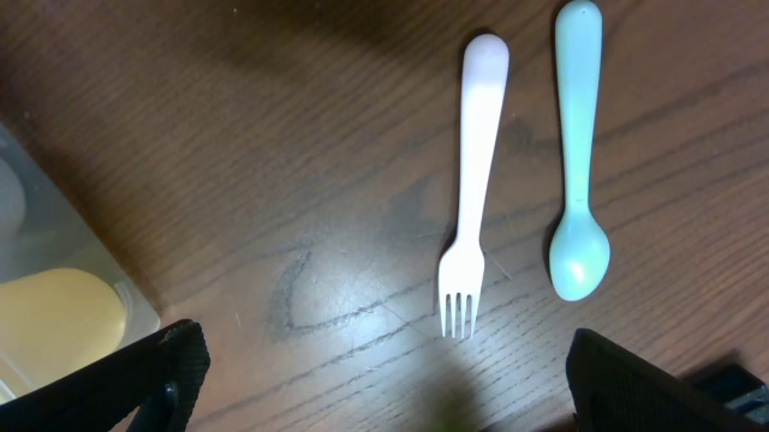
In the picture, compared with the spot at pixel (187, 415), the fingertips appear higher.
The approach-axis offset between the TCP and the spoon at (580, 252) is 11.2 centimeters.
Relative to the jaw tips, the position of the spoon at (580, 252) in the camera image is higher.
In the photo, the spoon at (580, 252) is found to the right of the gripper.
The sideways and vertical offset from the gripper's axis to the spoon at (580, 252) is 10.8 centimeters to the right and 3.5 centimeters down.
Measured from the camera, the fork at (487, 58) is 18.7 centimeters away.
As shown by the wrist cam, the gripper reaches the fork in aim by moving up.
